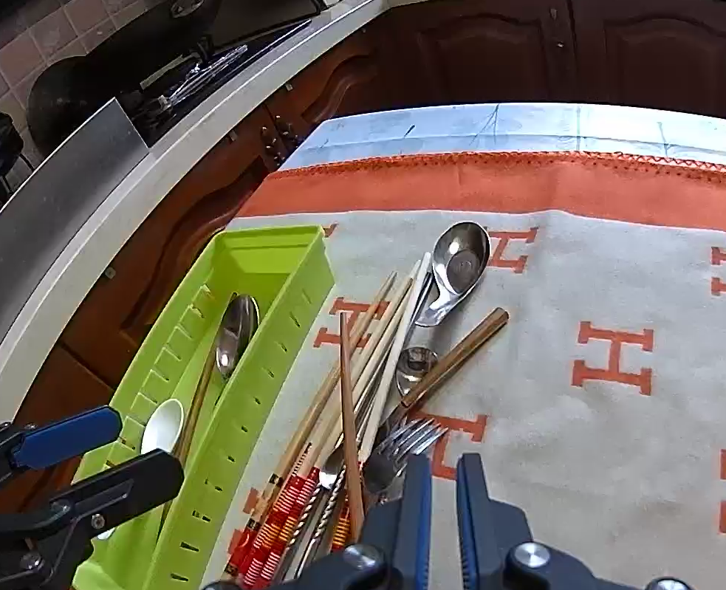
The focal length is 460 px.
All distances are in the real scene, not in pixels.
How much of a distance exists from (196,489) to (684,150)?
18.41 inches

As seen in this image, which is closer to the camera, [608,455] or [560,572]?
[560,572]

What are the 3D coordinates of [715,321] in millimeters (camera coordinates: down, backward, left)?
(10, -209, -208)

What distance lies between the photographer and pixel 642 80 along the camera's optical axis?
0.650 meters

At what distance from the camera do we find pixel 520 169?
36.4 centimetres

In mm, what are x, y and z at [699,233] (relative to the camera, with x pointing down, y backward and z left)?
(-52, -254, -234)

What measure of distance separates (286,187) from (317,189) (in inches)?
1.90

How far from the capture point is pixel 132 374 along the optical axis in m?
0.308

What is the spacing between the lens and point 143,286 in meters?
0.486

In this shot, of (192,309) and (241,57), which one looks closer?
(192,309)

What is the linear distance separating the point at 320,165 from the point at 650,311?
37.1 cm

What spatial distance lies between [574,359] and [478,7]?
75.8 centimetres

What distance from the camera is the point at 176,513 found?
0.212 metres

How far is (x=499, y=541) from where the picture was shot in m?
0.078

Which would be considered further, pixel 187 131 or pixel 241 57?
pixel 241 57

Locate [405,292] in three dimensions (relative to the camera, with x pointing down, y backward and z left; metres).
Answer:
(-0.002, -0.313, -0.029)

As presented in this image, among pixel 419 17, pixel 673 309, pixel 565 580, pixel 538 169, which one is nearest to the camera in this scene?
pixel 565 580

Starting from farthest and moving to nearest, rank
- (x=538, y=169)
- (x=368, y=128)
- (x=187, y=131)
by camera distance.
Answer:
(x=368, y=128) > (x=187, y=131) > (x=538, y=169)

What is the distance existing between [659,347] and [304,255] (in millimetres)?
234

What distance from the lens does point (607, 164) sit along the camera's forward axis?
330mm

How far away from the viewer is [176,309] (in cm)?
34.6

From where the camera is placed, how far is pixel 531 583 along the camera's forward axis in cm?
6.4

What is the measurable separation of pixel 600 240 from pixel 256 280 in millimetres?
279
